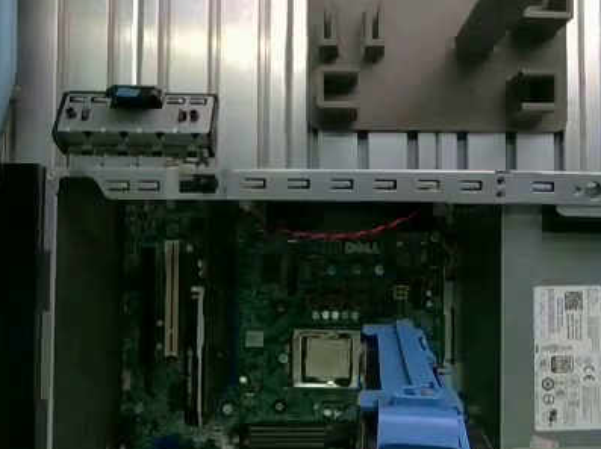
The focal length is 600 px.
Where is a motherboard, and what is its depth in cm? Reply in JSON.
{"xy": [249, 304], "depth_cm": 45.3}
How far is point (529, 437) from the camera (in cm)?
31.9
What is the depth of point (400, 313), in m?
0.457
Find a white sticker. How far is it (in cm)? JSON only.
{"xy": [572, 315], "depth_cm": 32.2}
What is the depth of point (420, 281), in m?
0.459
